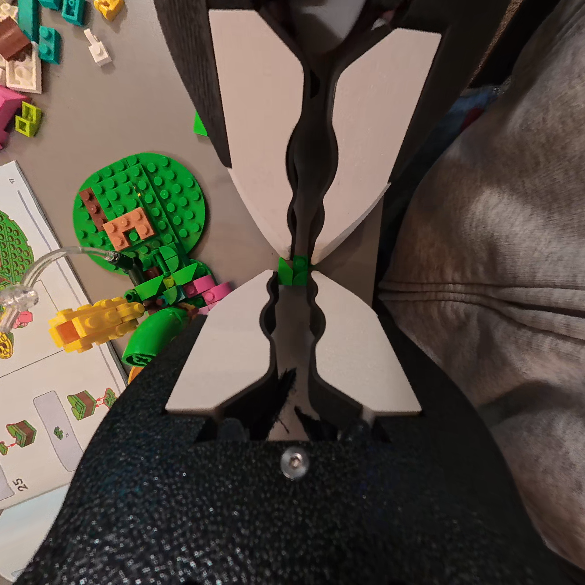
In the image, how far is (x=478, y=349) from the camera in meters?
0.147

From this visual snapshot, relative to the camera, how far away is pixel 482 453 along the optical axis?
55mm

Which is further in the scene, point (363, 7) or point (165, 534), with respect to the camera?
point (363, 7)

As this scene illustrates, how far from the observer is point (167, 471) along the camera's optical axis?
0.048m

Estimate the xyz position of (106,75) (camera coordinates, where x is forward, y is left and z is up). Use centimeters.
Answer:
(14.0, 10.6, 12.4)

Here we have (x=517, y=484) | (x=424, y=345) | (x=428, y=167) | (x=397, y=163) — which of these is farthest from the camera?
(x=428, y=167)

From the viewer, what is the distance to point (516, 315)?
4.27 inches

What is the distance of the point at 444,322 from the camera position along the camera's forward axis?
0.184 metres

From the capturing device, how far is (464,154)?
170mm

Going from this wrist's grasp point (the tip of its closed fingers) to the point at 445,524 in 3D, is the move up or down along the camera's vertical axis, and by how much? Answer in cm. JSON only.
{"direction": "down", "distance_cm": 4.9}

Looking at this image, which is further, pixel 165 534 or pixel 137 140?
pixel 137 140

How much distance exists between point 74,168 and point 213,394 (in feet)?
0.553

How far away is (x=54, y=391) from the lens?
0.526 feet

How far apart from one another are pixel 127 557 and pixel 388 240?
11.84 inches

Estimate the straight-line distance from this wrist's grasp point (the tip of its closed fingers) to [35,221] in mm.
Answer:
160

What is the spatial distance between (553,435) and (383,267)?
0.189 meters

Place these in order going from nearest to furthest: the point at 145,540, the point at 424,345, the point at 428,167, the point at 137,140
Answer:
the point at 145,540 → the point at 137,140 → the point at 424,345 → the point at 428,167

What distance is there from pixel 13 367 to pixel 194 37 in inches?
8.47

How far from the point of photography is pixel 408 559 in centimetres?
3.8

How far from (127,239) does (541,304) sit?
201mm

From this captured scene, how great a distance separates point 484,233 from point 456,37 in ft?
0.326

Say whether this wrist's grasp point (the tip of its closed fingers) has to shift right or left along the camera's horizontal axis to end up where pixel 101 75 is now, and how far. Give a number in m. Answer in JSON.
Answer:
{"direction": "left", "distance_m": 0.109}

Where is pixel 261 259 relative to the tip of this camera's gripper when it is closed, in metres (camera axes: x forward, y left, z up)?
(0.009, 0.020, 0.011)

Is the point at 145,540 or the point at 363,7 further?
the point at 363,7

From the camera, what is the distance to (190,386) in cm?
6.8

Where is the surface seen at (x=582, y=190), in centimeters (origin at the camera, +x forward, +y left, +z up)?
(9.2, -10.9, 3.8)

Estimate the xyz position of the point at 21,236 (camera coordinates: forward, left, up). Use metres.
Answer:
(0.150, 0.166, 0.034)
